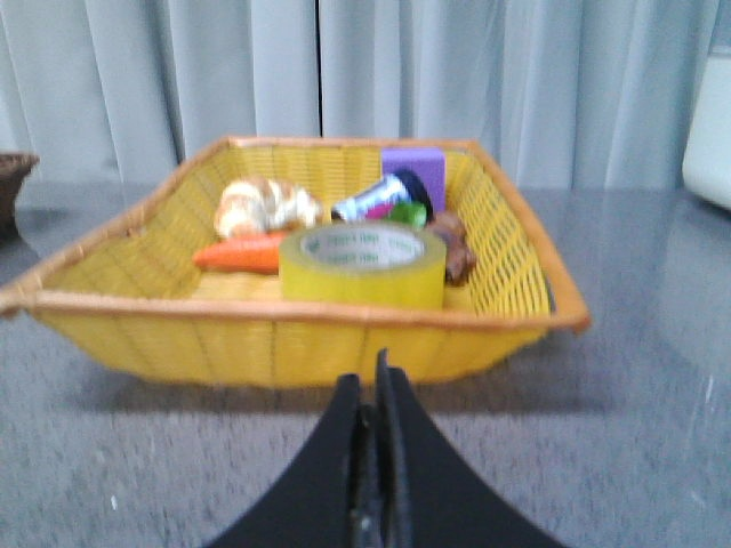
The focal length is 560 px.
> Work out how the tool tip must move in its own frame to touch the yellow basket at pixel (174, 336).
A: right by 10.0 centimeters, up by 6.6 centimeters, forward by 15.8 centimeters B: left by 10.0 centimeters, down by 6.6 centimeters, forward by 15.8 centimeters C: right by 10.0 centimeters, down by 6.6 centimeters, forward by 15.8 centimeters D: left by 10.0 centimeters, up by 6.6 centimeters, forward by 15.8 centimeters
B
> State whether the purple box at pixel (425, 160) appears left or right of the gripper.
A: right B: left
A
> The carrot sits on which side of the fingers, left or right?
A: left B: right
A
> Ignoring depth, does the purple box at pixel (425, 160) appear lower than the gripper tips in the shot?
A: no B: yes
A
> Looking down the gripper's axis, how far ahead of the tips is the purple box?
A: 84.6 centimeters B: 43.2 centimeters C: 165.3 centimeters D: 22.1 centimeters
B
